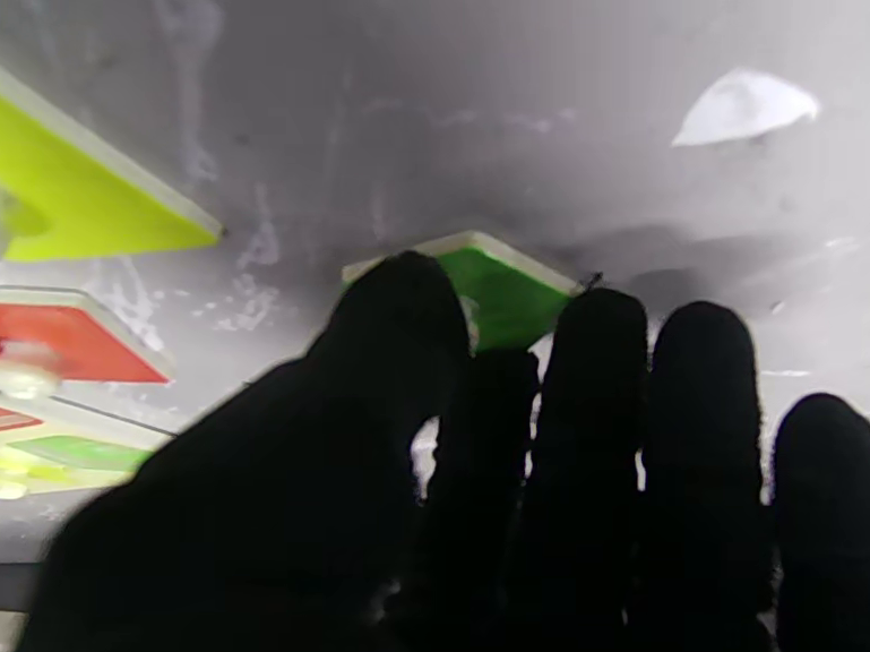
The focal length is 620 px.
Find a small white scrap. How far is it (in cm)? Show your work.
Position in the image: (752, 102)
Edges: (689, 110), (810, 94)
Apparent span = sqrt((810 - 689)^2 + (110 - 94)^2) = 122 px
Real span: about 1.4 cm
Distance from the camera = focal length * real span / apparent span = 620 * 1.4 / 122 = 7.1 cm
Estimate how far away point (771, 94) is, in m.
0.074
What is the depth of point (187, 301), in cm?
12.2
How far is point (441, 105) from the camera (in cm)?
7.5
